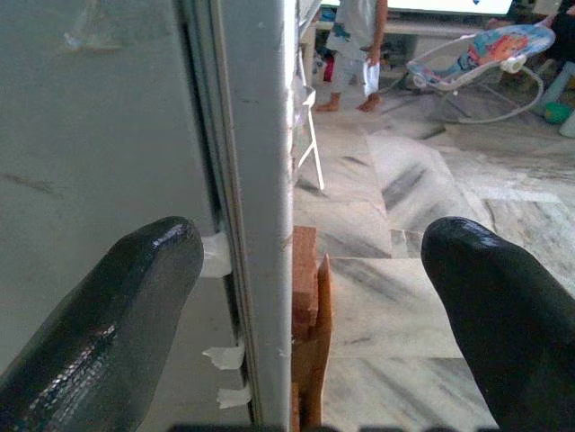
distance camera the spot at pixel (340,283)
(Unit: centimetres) 100.5 centimetres
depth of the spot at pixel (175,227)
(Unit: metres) 0.089 metres
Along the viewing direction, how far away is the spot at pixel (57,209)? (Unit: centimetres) 17.9 centimetres
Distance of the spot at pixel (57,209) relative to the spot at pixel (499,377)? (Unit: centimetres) 19.1 centimetres
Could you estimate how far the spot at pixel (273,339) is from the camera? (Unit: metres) 0.282 metres
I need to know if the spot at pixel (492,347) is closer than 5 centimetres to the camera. Nope
